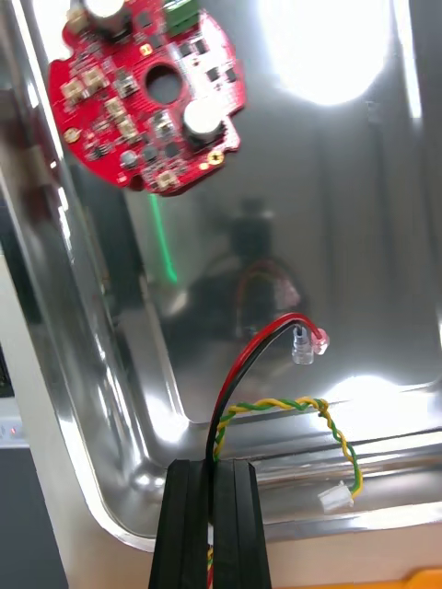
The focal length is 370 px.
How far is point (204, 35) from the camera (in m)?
0.169
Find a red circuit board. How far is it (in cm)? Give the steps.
Pixel: (87, 127)
Opposite edges: (62, 134), (237, 62)
Span in pixels = sqrt((237 - 62)^2 + (134 - 62)^2) = 189 px
Actual span: about 9.0 cm
Depth = focal length * actual span / span in pixels = 370 * 9.0 / 189 = 17.6 cm
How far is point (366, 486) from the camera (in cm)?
18.8
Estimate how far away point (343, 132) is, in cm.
17.5
